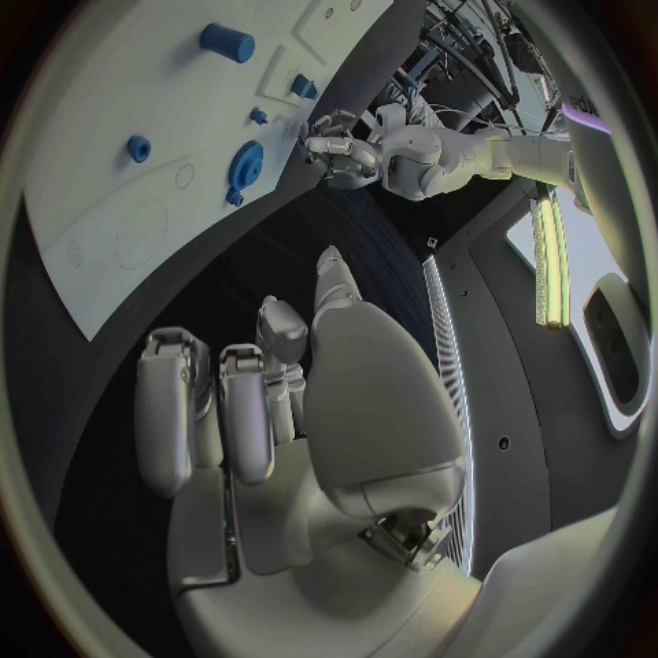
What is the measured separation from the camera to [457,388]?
1528 millimetres

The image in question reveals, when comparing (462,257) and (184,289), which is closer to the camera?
(184,289)

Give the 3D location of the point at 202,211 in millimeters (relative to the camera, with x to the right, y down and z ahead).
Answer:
(-160, -123, 193)

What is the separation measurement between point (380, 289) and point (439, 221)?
6.364 feet

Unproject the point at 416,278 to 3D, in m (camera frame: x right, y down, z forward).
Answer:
(1.172, -0.505, 2.158)

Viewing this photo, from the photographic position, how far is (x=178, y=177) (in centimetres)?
12.3

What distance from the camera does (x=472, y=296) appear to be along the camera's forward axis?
181.1 cm

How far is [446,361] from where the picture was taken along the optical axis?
176.6 centimetres

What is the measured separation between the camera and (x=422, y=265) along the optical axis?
2.675m

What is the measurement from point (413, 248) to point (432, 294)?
2.192 ft

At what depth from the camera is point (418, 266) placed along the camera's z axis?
248.7 centimetres

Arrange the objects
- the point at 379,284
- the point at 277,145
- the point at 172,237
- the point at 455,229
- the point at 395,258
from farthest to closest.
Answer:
the point at 455,229 → the point at 395,258 → the point at 379,284 → the point at 277,145 → the point at 172,237

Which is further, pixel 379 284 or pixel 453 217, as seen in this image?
pixel 453 217

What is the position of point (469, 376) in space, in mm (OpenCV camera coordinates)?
(1453, 385, 1488)

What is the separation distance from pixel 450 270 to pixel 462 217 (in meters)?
0.829

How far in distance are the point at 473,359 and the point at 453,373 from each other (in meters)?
0.250

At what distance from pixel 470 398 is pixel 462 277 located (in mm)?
1325

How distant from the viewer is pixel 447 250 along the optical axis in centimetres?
240.6

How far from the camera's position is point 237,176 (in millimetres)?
197

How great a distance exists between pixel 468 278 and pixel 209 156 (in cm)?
271.8

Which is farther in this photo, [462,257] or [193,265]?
[462,257]

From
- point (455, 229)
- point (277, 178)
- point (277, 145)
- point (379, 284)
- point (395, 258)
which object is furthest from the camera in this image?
point (455, 229)

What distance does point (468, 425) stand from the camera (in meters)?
1.291
